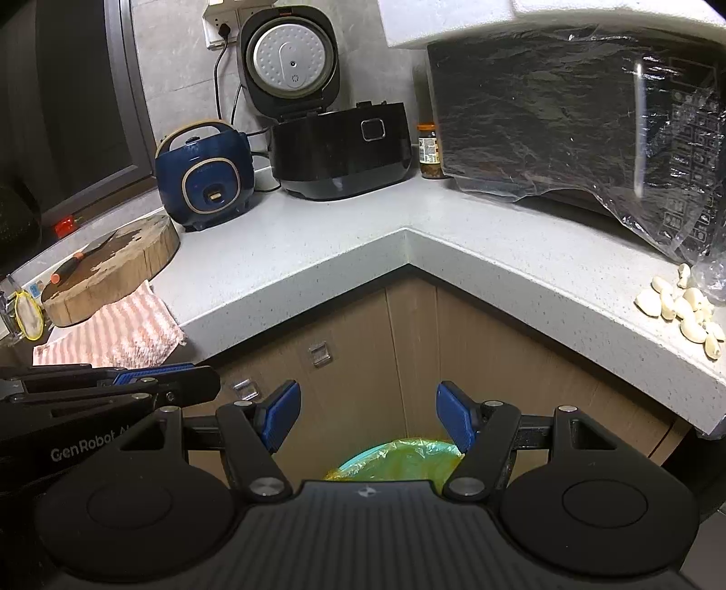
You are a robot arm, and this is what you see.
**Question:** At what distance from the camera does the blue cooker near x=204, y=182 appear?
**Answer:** 58.0 cm

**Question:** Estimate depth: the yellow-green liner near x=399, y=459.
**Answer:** 54.3 cm

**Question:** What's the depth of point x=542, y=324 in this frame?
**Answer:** 29.9 cm

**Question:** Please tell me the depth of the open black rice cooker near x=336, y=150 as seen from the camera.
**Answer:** 56.9 cm

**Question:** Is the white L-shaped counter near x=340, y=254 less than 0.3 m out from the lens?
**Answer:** no

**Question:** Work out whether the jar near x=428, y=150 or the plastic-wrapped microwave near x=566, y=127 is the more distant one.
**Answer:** the jar

